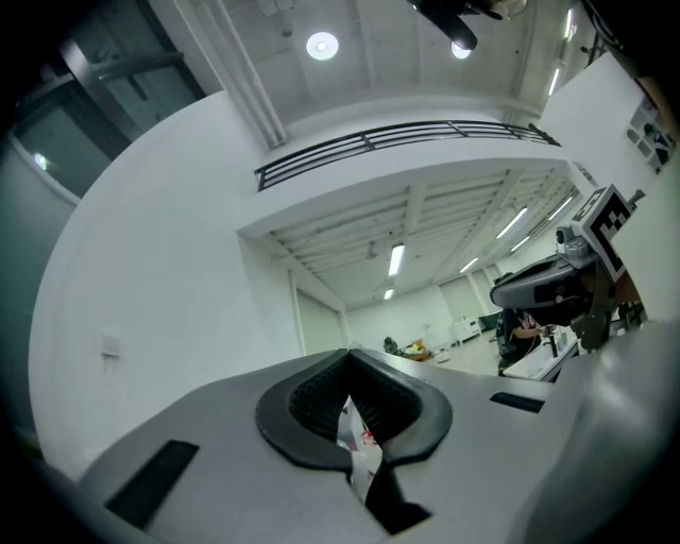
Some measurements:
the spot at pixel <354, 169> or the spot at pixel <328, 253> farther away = spot at pixel <328, 253>
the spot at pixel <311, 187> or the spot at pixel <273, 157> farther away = spot at pixel <273, 157>
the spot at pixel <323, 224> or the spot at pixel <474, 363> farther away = spot at pixel <474, 363>
